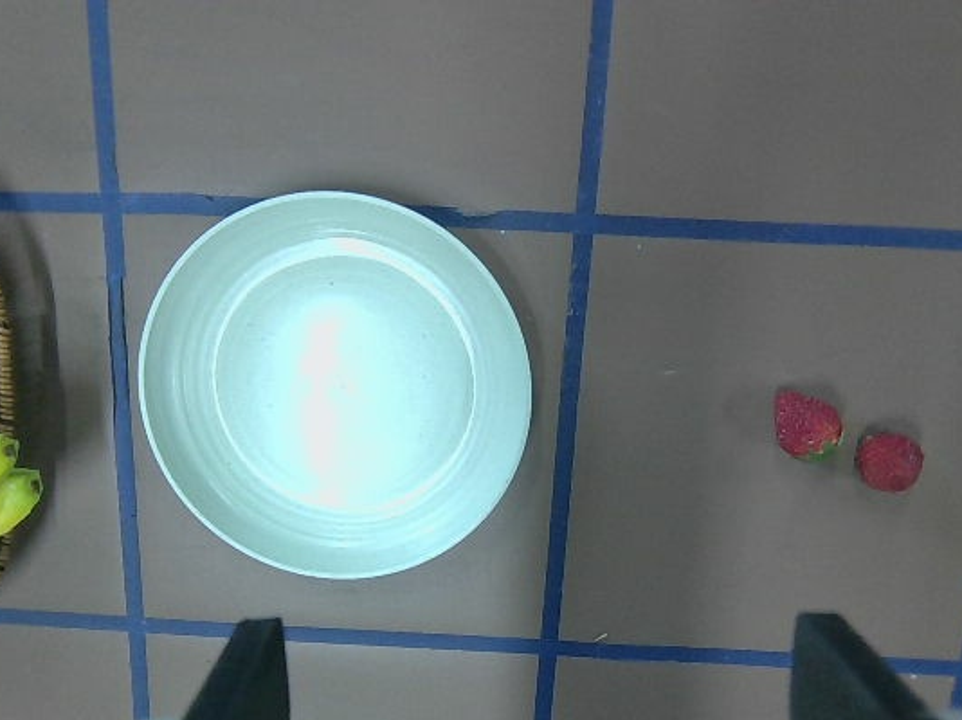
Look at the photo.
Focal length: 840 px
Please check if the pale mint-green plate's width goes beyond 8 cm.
yes
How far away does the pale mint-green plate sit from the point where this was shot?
roughly 43 cm
